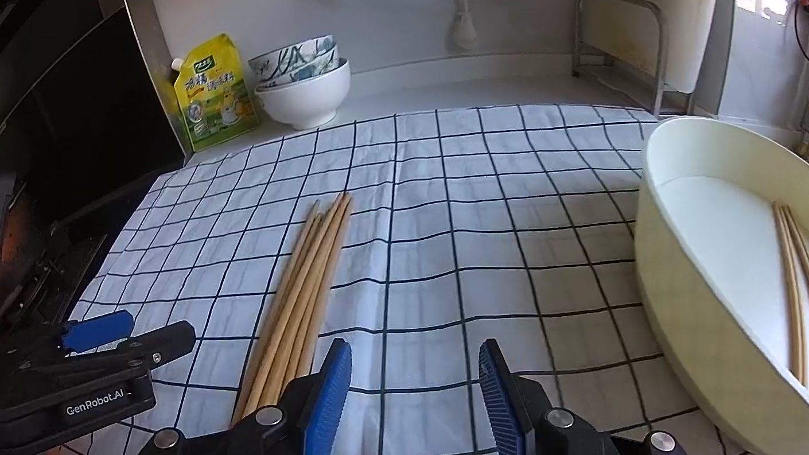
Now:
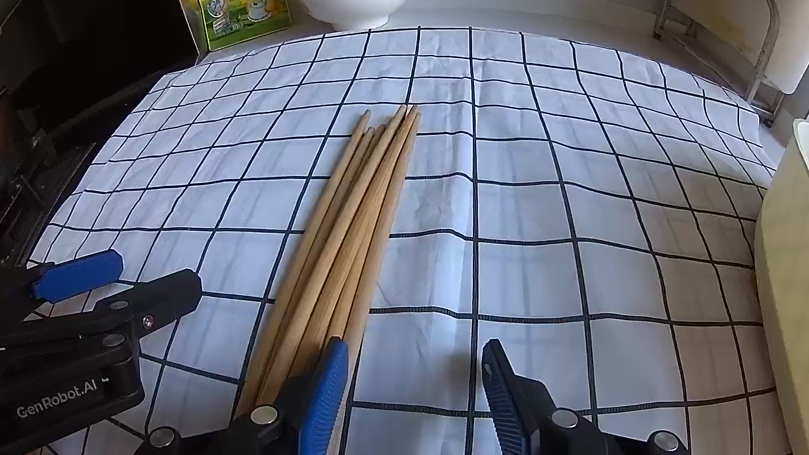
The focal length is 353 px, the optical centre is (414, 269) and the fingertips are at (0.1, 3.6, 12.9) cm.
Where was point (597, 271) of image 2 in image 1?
[474, 289]
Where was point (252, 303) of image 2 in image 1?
[244, 341]
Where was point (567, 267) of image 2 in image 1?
[451, 290]
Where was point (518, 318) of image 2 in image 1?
[415, 329]
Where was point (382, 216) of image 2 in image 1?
[325, 274]
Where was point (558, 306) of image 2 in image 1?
[443, 317]
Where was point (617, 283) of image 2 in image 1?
[491, 294]
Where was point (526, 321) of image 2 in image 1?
[421, 329]
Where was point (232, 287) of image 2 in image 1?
[230, 332]
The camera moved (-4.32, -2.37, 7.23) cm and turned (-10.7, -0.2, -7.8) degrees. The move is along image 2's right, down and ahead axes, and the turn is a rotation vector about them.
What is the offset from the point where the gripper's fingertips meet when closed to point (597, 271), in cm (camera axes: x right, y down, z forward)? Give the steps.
In image 1: (474, 289)
Lens distortion: too large to triangulate
Depth: about 14.4 cm
Right of the camera: about 8.2 cm
Down from the camera: about 0.1 cm
Offset = (right, down, depth) - fingertips = (8.2, 0.1, 14.4) - (0.1, 3.6, 12.9) = (8.1, -3.5, 1.5) cm
Between the fingers? no
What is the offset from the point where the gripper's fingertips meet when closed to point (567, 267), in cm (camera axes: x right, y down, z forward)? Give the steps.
In image 1: (451, 290)
Lens distortion: too large to triangulate
Depth: about 14.7 cm
Right of the camera: about 6.8 cm
Down from the camera: about -0.1 cm
Offset = (right, down, depth) - fingertips = (6.8, -0.1, 14.7) - (0.1, 3.6, 12.9) = (6.7, -3.7, 1.8) cm
Between the fingers? no
